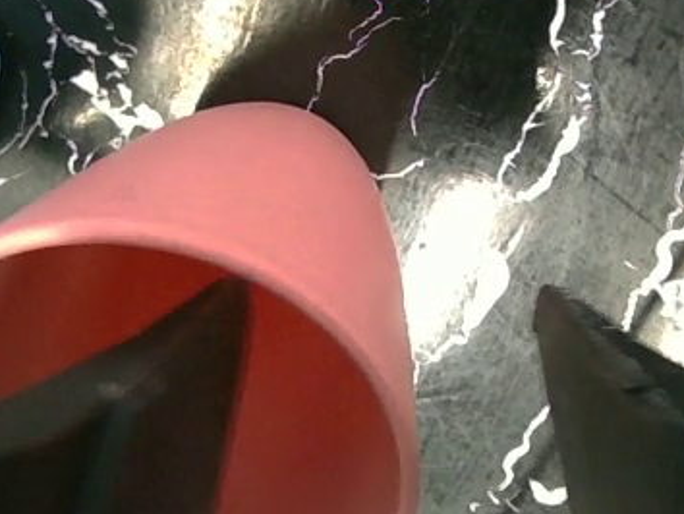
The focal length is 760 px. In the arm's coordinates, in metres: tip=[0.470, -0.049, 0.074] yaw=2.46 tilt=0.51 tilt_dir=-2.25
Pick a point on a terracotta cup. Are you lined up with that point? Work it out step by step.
Terracotta cup: pixel (252, 190)
Going straight down, the gripper lands at: (393, 294)
Gap right in the image ≈ -0.021 m
Gap up in the image ≈ 0.031 m
Image right, in the arm's axes = (cos(yaw), sin(yaw)) = (cos(2.46), sin(2.46)) = (-0.777, 0.630)
Image up, in the arm's axes = (-sin(yaw), cos(yaw)) = (-0.630, -0.777)
Move = gap right × image right + gap up × image up = -0.021 × (-0.777, 0.630) + 0.031 × (-0.630, -0.777) = (-0.003, -0.037) m
New position = tip + move = (0.470, -0.049) + (-0.003, -0.037) = (0.467, -0.086) m
Length of the move = √((-0.003)² + (-0.037)²) = 0.037 m
Lined up (within 0.02 m)? 0.037 ≥ 0.02, so no
